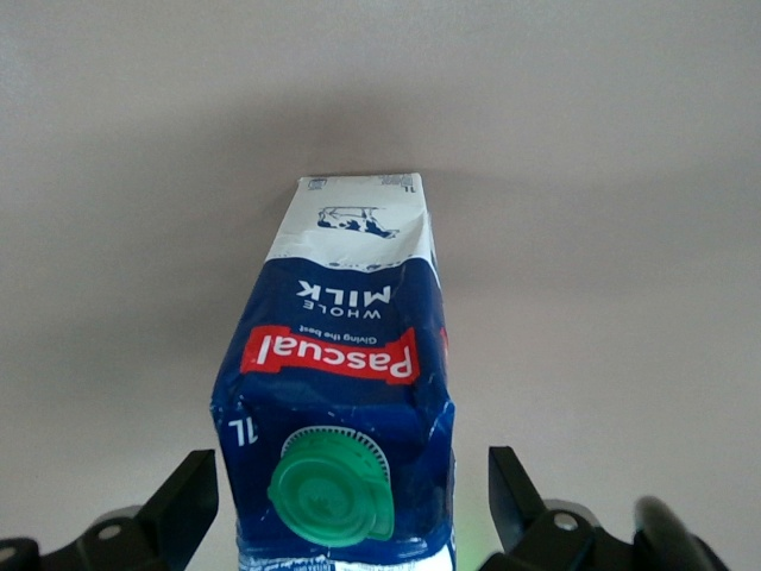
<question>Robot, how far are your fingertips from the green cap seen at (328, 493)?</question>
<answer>1.8 in.</answer>
